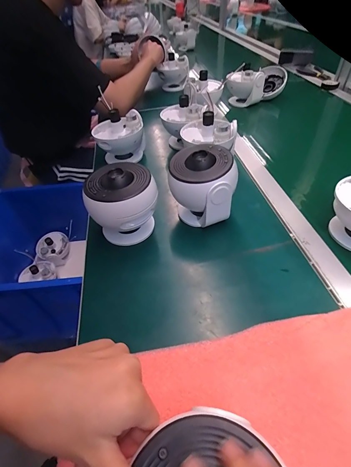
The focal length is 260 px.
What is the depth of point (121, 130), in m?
0.577
